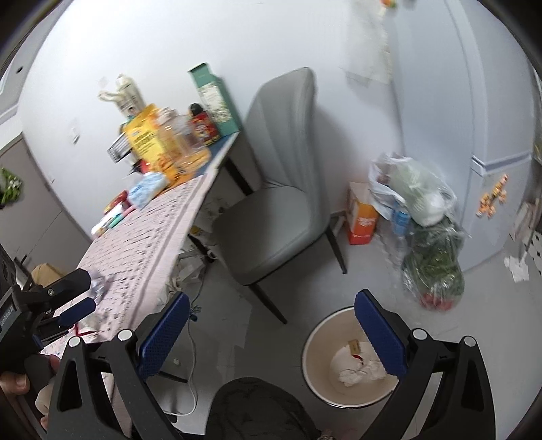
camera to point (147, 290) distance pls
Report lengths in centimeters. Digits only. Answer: 25.9
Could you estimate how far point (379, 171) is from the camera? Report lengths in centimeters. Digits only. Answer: 82.9
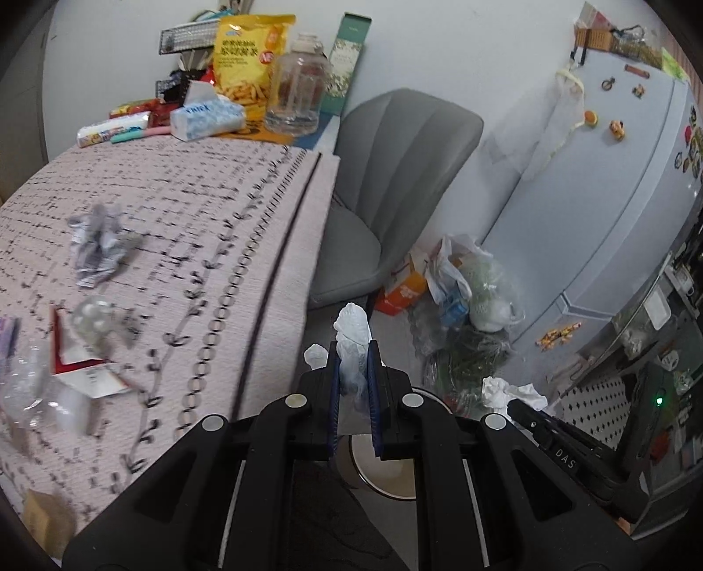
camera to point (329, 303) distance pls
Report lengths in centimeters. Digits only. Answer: 66.5
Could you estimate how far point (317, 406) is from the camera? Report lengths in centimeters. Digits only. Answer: 7.7
